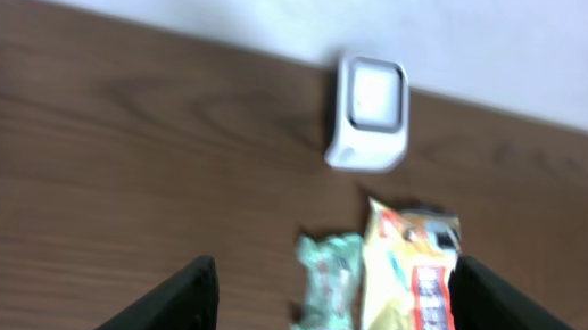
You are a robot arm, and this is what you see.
how far in front of the tool tip is the pale green wipes pack at 330,257, along the approach
I need it in centimetres. Answer: about 21.5 cm
